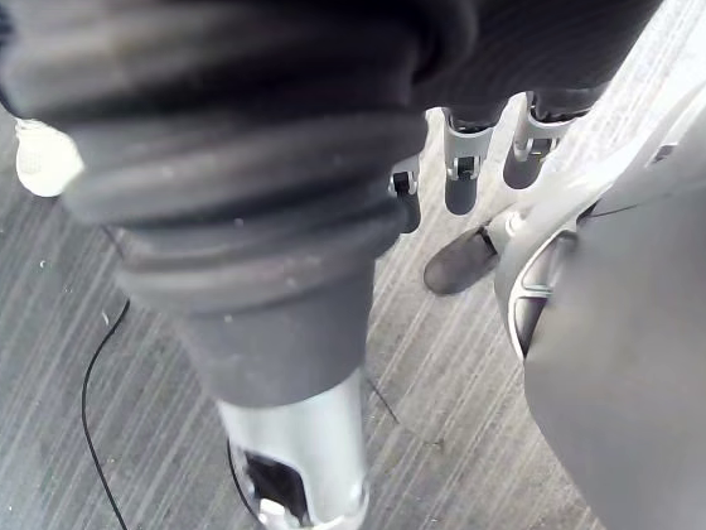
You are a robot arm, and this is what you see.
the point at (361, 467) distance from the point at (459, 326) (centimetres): 54.1
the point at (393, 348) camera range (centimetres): 59.2
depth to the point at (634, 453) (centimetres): 9.1
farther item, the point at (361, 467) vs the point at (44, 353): point at (44, 353)
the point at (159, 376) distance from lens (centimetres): 63.2
